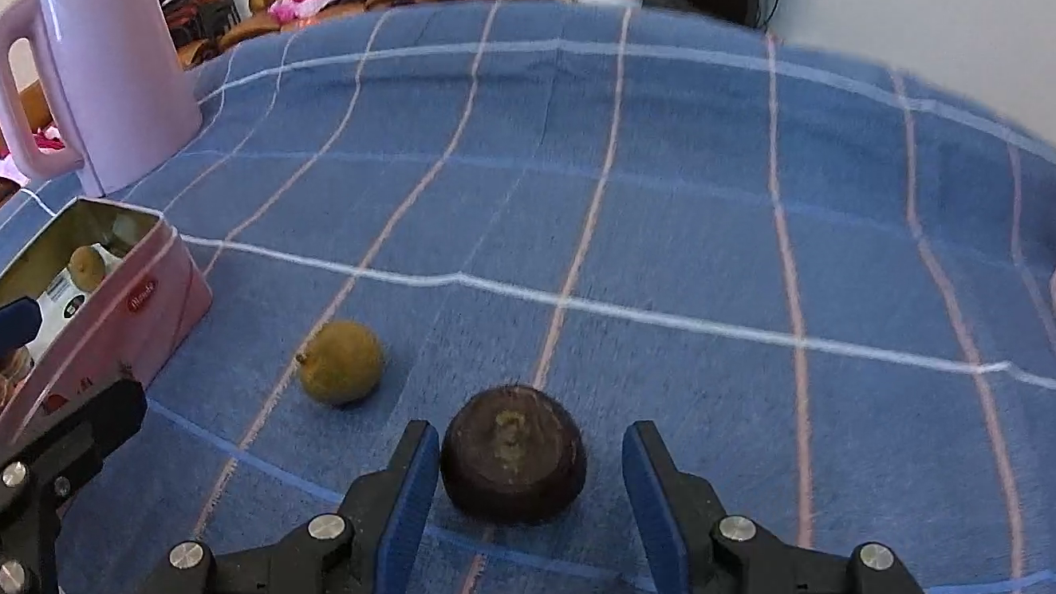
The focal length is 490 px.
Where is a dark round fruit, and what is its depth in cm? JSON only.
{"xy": [514, 455], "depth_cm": 11.7}
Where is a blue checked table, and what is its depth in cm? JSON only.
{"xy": [682, 204], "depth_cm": 21.8}
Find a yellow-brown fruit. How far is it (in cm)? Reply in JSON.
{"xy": [343, 363], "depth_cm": 14.4}
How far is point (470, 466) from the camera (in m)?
0.118
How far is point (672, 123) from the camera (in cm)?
24.7
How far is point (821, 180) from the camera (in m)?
0.223
